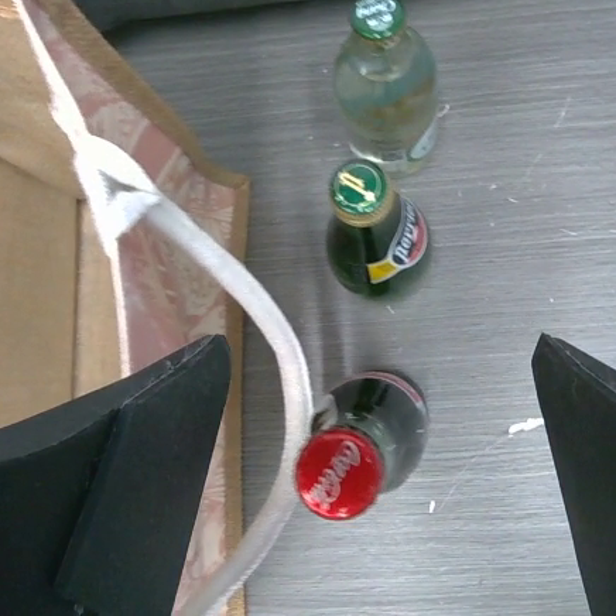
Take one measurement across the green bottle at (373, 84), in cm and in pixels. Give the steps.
Real span ≈ 5.9 cm
Edges: (334, 87), (435, 80)
Span in the image = sqrt((435 - 334)^2 + (87 - 80)^2) = 101 px
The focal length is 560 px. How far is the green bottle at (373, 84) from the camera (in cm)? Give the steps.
Depth = focal length * real span / span in the image = 560 * 5.9 / 101 = 32.7 cm
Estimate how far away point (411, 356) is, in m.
0.412
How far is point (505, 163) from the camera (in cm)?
42.8
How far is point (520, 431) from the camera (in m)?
0.399
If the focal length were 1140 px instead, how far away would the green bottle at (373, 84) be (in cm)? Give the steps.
Depth = focal length * real span / span in the image = 1140 * 5.9 / 101 = 66.6 cm
